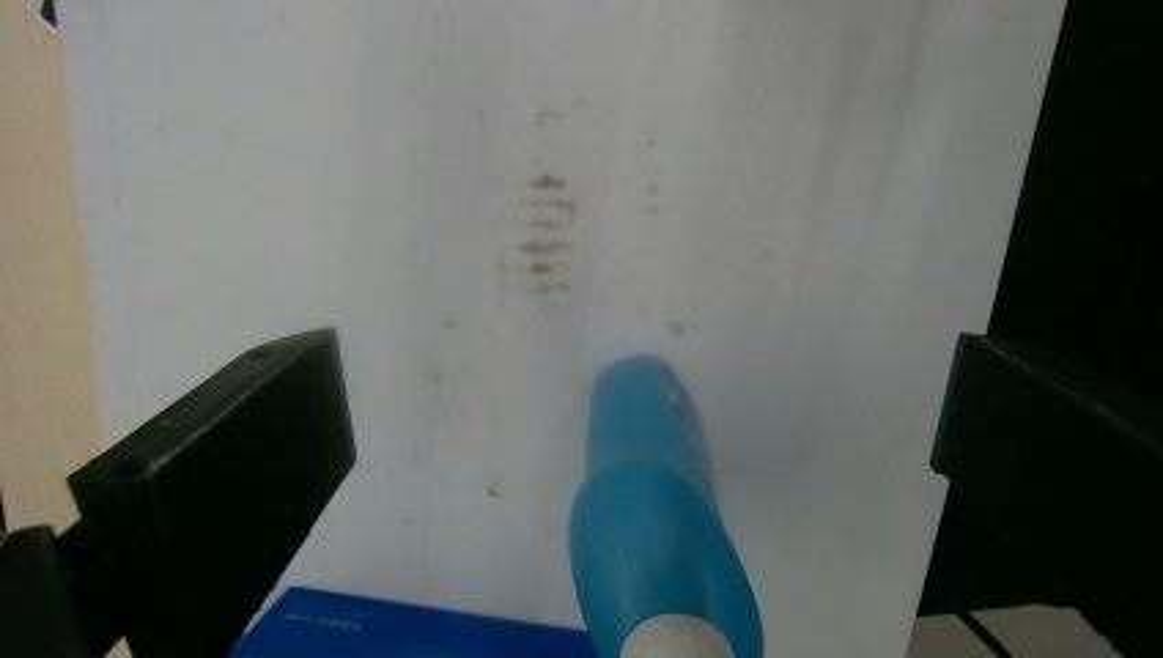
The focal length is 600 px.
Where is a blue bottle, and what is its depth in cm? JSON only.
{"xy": [654, 535], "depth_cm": 17.8}
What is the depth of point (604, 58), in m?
0.298
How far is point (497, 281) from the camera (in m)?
0.326
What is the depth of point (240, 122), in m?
0.317
